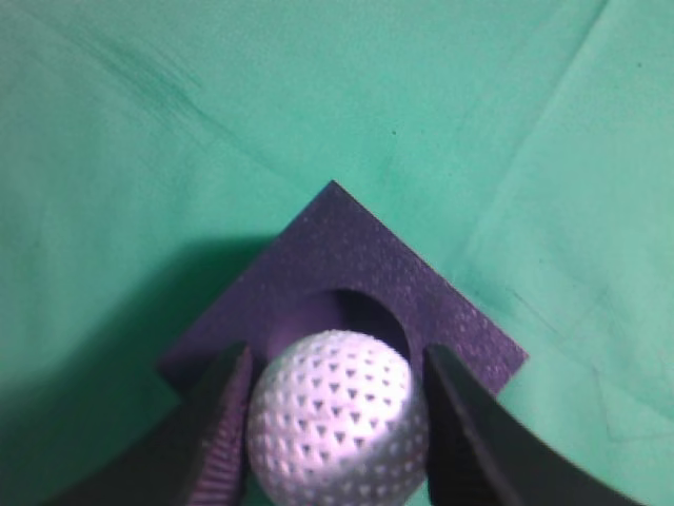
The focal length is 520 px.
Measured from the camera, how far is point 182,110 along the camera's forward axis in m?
0.270

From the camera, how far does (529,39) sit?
0.265m

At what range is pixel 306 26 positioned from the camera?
0.275 metres

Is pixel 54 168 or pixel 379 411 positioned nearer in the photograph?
pixel 379 411

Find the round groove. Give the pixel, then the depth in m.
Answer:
[363, 317], 0.166 m

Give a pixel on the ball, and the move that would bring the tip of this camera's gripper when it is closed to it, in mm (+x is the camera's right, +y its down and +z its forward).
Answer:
[337, 414], offset (1, 7, -27)

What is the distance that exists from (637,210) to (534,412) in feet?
0.346

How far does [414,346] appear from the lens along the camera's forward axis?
0.516 ft

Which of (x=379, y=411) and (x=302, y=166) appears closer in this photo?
(x=379, y=411)

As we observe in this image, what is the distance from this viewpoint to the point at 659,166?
0.812 feet

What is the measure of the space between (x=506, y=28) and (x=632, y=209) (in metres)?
0.109

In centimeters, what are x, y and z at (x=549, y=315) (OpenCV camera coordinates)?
(9.5, 3.7, 23.6)

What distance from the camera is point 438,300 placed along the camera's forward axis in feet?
0.525

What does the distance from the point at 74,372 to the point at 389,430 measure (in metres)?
0.202

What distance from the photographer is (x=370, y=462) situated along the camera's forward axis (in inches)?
3.60

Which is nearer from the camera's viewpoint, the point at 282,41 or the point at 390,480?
the point at 390,480

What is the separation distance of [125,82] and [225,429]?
0.241 meters

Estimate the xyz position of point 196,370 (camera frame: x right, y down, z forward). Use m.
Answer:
(-0.044, 0.042, 0.159)

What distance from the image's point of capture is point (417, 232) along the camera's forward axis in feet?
0.811
